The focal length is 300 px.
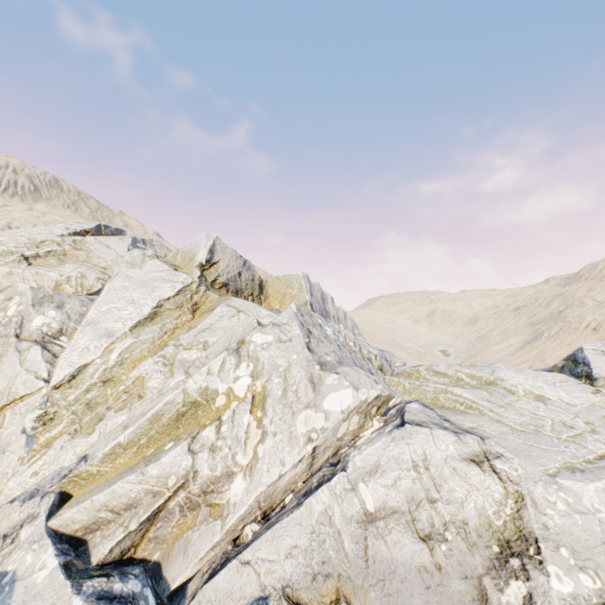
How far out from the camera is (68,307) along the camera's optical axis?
15.7m

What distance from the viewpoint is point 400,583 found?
4.60 metres

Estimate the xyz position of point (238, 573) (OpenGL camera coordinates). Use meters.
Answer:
(-1.09, -4.61, -5.14)

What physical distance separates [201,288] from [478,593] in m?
15.0

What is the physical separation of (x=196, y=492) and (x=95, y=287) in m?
16.4

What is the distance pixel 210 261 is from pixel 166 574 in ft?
45.7

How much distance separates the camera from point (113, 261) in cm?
2053

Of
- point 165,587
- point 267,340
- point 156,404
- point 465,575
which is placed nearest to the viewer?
point 465,575

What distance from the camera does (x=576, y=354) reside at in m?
13.7

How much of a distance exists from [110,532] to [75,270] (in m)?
17.2

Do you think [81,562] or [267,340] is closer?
[81,562]

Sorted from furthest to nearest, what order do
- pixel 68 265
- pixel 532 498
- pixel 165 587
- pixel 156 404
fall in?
pixel 68 265
pixel 156 404
pixel 165 587
pixel 532 498

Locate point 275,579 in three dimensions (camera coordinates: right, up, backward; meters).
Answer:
(-0.44, -4.58, -4.99)

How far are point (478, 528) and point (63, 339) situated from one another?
17.2m

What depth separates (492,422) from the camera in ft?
33.4

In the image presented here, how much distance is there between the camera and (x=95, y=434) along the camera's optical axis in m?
11.1

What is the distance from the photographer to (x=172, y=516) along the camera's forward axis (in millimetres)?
6637

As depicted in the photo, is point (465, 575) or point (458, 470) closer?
point (465, 575)

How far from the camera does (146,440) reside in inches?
311

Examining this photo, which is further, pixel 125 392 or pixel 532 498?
pixel 125 392

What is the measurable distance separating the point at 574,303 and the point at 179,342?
100 metres

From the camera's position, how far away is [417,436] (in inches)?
237

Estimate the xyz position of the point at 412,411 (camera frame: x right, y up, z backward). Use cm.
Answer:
(248, -246, -681)
